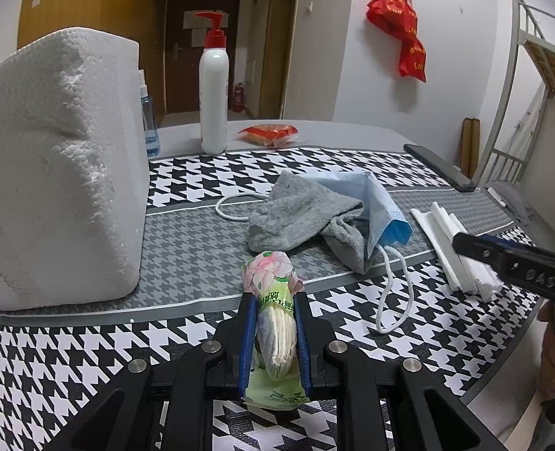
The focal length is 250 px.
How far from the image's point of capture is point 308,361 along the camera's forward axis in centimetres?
6.9

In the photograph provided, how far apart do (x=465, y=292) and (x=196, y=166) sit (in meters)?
0.33

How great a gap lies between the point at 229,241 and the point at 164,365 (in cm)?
13.4

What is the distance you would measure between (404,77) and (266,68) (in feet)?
5.37

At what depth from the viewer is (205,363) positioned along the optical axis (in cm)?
6.4

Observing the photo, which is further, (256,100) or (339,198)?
(256,100)

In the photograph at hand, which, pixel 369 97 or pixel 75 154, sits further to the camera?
pixel 369 97

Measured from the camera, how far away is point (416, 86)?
1246 millimetres

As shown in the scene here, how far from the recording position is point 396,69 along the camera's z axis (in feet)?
3.76

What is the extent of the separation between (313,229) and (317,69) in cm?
155.0

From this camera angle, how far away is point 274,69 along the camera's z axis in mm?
2306

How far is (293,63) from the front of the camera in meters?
1.64

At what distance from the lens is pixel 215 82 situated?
0.26 metres

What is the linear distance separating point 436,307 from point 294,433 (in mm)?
141

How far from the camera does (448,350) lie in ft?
0.41

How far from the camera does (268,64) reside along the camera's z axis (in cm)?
227.4

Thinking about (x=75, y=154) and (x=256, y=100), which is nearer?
(x=75, y=154)

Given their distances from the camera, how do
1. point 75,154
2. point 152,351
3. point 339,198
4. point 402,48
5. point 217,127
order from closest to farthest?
1. point 75,154
2. point 152,351
3. point 339,198
4. point 217,127
5. point 402,48

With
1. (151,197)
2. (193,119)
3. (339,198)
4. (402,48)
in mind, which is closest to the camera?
(339,198)

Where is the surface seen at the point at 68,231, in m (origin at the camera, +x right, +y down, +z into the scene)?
(-0.109, 0.002, 0.093)

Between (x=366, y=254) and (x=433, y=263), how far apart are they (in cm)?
8.6

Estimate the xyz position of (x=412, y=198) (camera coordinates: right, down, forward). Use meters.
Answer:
(0.176, -0.036, 0.285)

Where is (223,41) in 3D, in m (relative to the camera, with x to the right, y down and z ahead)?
(-0.066, -0.235, 0.242)
